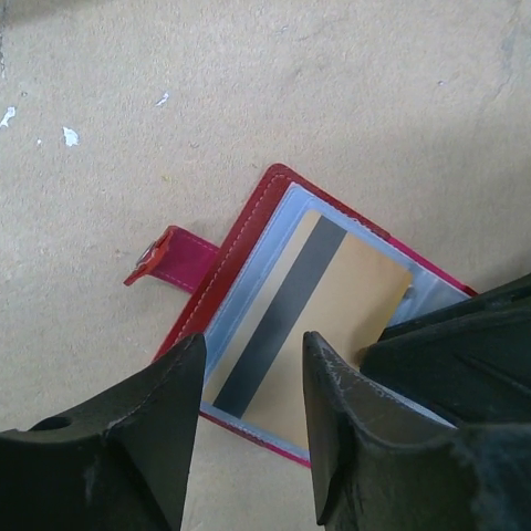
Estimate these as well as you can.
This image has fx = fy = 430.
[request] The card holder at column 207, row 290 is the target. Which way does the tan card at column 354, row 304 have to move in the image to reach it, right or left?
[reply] Left.
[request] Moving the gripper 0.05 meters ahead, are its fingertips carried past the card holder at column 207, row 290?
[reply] Yes.
